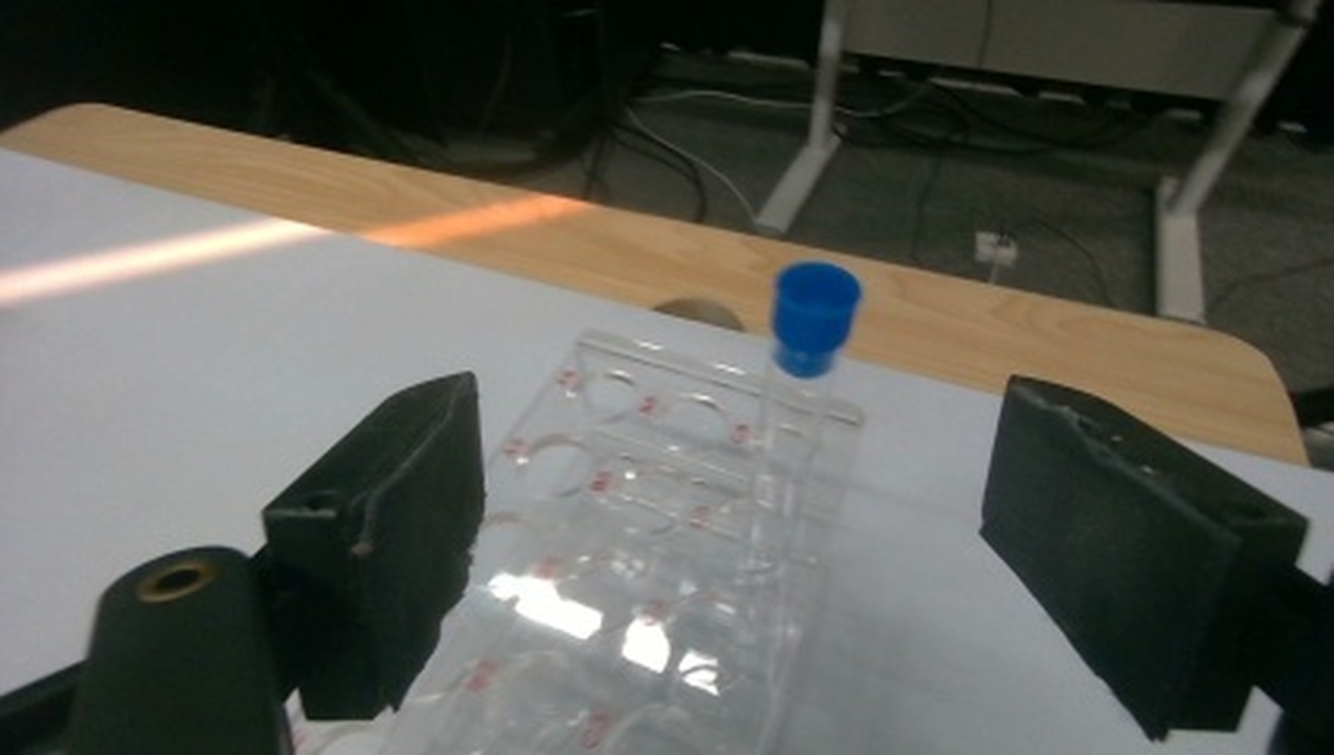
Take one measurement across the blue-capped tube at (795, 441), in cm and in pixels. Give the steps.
Physical span: about 6.3 cm
Edge pixels: (778, 563), (822, 261)
Apparent span = sqrt((822 - 778)^2 + (563 - 261)^2) = 305 px
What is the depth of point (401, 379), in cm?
28.1
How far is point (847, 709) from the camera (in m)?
0.187
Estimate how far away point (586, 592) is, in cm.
13.7
